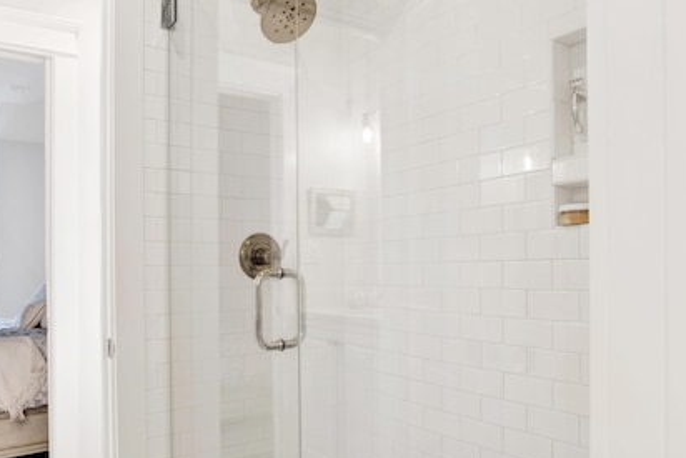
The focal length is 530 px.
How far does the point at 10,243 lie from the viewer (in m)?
6.14

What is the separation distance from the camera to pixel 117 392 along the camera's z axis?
162 centimetres

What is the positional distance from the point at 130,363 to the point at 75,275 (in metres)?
1.16

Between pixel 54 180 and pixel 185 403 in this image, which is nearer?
pixel 185 403

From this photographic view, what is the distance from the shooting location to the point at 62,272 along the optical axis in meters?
2.55

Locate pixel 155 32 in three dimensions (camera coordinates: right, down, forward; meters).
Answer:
(-0.63, -0.65, 1.80)

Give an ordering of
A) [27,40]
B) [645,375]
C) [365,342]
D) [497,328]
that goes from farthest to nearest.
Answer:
[27,40]
[365,342]
[497,328]
[645,375]

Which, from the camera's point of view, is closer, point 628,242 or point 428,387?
point 628,242

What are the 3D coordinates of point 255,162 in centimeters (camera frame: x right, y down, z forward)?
(-27, -20, 166)

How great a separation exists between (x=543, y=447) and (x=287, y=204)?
100 centimetres

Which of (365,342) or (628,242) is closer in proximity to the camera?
(628,242)

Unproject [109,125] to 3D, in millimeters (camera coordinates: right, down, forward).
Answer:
(-758, -330, 1718)

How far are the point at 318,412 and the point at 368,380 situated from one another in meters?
0.21

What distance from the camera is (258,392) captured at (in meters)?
1.63

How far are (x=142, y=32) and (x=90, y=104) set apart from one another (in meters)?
1.07

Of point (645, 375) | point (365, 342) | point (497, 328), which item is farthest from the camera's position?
point (365, 342)

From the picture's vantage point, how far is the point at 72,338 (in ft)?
8.31

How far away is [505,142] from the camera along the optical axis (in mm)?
1574

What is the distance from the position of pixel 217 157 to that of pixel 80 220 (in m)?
1.32

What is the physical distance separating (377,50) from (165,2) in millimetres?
734

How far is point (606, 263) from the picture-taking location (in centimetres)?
50

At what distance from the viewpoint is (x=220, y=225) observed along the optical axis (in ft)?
5.52

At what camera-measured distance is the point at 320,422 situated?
179cm
